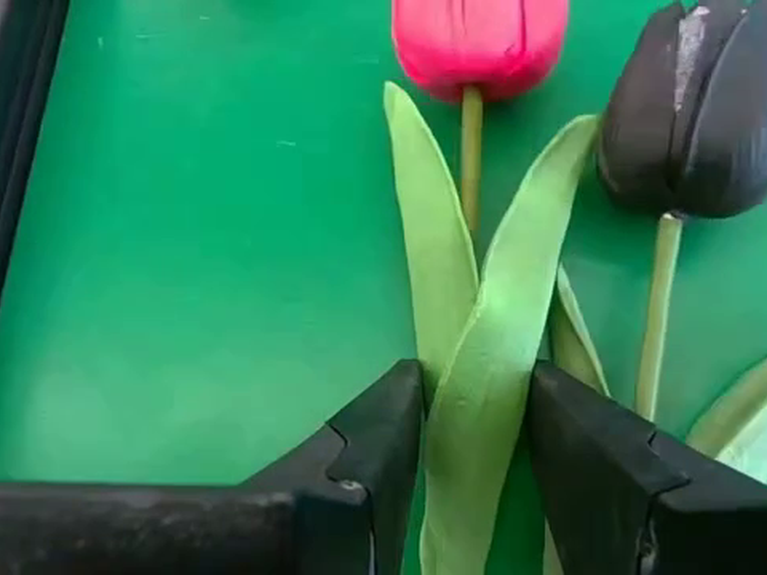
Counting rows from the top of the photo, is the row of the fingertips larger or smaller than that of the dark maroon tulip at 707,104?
larger
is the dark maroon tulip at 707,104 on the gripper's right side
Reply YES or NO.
YES
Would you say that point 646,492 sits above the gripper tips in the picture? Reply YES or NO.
NO
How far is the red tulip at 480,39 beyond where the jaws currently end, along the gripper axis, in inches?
0.8
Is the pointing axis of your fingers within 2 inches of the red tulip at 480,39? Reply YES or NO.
NO
